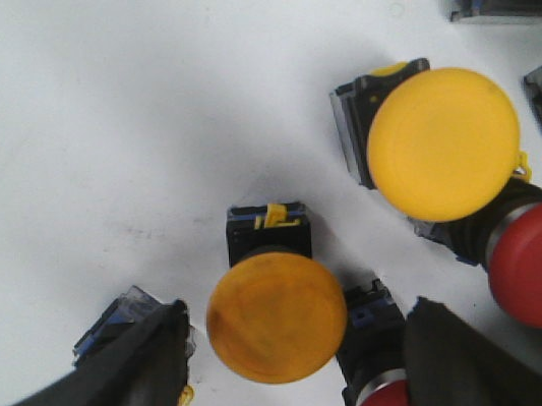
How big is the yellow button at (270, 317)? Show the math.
Actual size ≈ 3.7 cm
Edge pixels: (207, 317), (346, 317)
Apparent size = 346 − 207 = 139 px
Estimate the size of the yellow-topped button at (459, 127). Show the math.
Actual size ≈ 3.8 cm
Edge pixels: (387, 199), (500, 87)
Apparent size = √((500 − 387)² + (199 − 87)²) = 159 px
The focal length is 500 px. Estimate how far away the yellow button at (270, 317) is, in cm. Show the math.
Distance = focal length × actual size / apparent size = 500 × 3.7 / 139 = 13.3 cm
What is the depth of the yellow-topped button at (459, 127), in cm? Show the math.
Distance = focal length × actual size / apparent size = 500 × 3.8 / 159 = 11.9 cm
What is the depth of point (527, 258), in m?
0.134
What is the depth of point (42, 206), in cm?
19.1
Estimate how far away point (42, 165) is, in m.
0.187
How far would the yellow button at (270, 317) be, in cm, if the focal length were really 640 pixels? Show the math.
Distance = focal length × actual size / apparent size = 640 × 3.7 / 139 = 17.0 cm
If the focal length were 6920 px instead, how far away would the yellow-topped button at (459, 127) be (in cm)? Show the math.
Distance = focal length × actual size / apparent size = 6920 × 3.8 / 159 = 165.4 cm
